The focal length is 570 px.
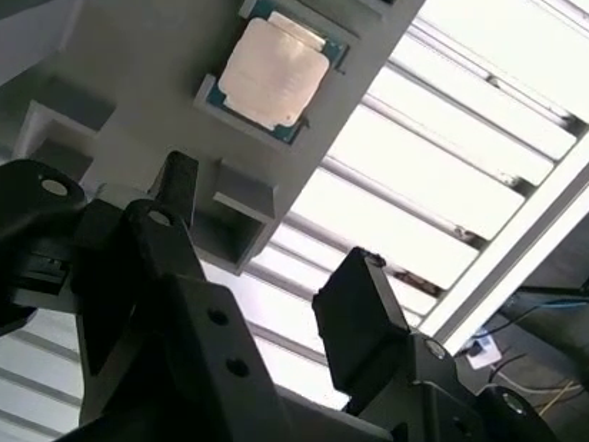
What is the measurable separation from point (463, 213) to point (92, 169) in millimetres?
210

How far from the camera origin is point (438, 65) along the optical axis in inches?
11.70

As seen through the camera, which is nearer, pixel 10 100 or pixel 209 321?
pixel 209 321

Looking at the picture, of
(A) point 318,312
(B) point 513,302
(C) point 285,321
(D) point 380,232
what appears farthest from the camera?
(B) point 513,302

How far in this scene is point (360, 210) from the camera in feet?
1.082

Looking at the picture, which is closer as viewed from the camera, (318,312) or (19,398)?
(318,312)

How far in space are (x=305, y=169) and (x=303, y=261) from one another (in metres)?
0.062

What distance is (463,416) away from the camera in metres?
0.096

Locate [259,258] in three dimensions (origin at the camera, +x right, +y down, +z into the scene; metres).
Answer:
(-0.021, 0.023, 0.339)

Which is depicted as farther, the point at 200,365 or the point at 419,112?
the point at 419,112

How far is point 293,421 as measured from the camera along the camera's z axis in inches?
3.23

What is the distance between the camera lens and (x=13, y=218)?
3.45 inches

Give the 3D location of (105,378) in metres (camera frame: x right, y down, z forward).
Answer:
(-0.033, 0.028, 0.096)

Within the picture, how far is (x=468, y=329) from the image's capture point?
0.372m

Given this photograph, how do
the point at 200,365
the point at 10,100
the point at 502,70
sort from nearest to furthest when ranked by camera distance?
the point at 200,365 → the point at 10,100 → the point at 502,70

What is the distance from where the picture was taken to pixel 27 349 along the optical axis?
358 mm

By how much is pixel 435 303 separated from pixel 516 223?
0.068 metres

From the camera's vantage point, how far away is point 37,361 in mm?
362

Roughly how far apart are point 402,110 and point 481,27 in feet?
0.171

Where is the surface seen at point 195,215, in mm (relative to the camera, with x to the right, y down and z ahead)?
(-56, -3, 312)

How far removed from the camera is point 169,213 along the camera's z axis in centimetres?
11.3

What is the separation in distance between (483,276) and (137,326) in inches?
11.75

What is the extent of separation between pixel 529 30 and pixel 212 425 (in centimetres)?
28.4
